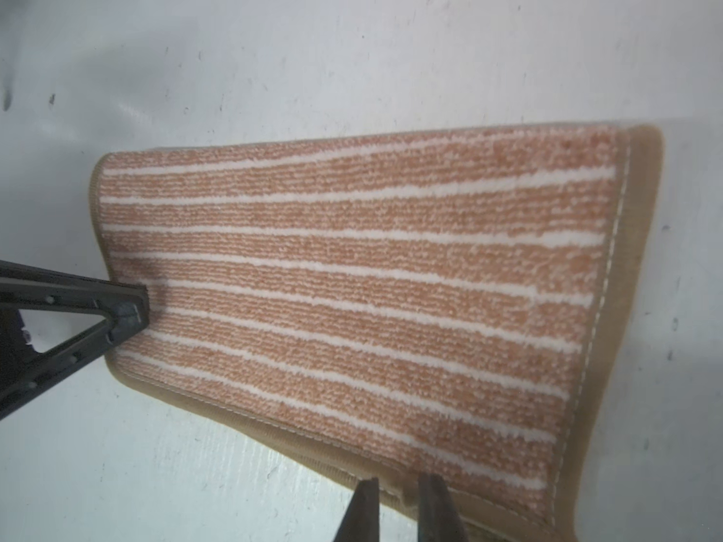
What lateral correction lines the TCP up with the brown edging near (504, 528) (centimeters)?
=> Close to 4 centimetres to the right.
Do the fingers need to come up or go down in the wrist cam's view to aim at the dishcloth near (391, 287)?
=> In the picture, up.
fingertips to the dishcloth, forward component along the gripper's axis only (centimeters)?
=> About 4 centimetres, forward only.
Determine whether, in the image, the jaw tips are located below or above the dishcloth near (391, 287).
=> The jaw tips appear below the dishcloth near (391, 287) in the image.
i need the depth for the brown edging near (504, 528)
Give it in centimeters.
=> Depth: 10 centimetres.
